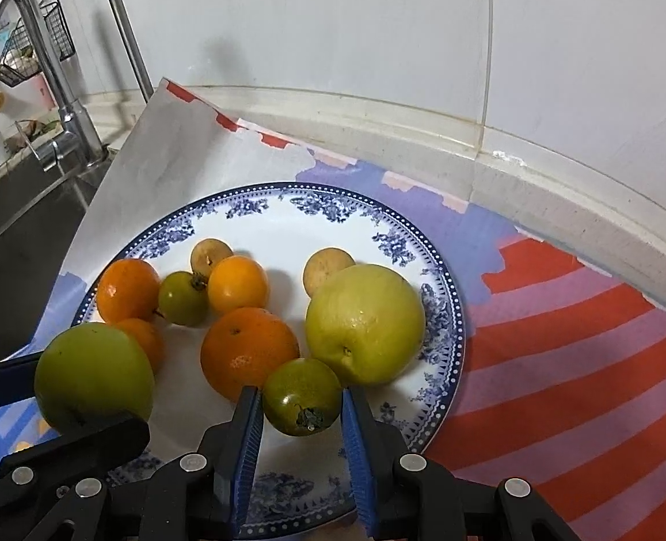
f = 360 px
Can you tell me which is farther away, pixel 535,399 or pixel 89,405?
(A) pixel 535,399 (B) pixel 89,405
Answer:
(A) pixel 535,399
Can you tell me which is farther away, pixel 352,45 or pixel 440,513?
(A) pixel 440,513 (B) pixel 352,45
Answer:
(B) pixel 352,45
Can you tell me which is farther away, pixel 113,349 or pixel 328,105?
(A) pixel 113,349 (B) pixel 328,105
Answer:
(B) pixel 328,105
How far is pixel 90,534 to pixel 352,45?
(A) 61 centimetres (B) 41 centimetres (C) 91 centimetres (D) 27 centimetres
Answer:
(D) 27 centimetres
Pixel 90,534 is how far from the camera?
(A) 2 centimetres (B) 4 centimetres (C) 1 centimetre (D) 3 centimetres
Answer:
(B) 4 centimetres
Next, the distance between pixel 328,105 and pixel 440,513.
(A) 55 centimetres (B) 19 centimetres (C) 38 centimetres (D) 27 centimetres
Answer:
(D) 27 centimetres
